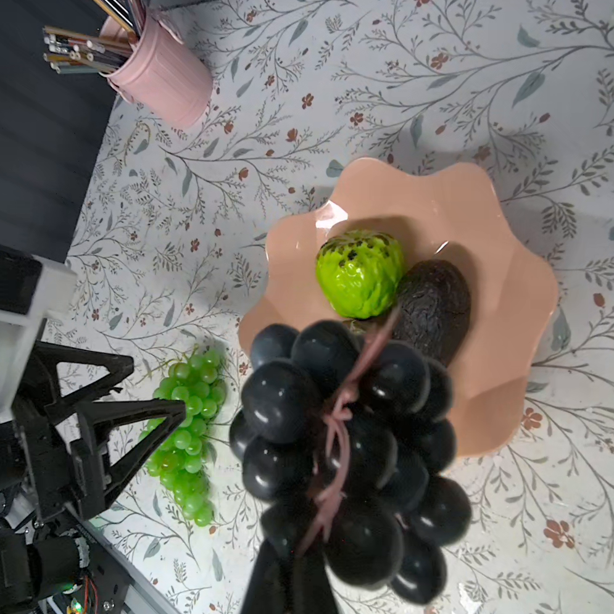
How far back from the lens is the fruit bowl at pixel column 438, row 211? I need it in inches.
13.5 inches.
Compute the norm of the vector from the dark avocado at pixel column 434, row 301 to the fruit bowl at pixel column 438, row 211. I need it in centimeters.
8.2 centimeters.
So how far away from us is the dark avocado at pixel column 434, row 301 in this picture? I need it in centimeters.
30.7 centimeters.
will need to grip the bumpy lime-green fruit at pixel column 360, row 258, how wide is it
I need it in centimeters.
7.0 centimeters.
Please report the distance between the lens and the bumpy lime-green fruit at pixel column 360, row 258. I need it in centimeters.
32.9 centimeters.
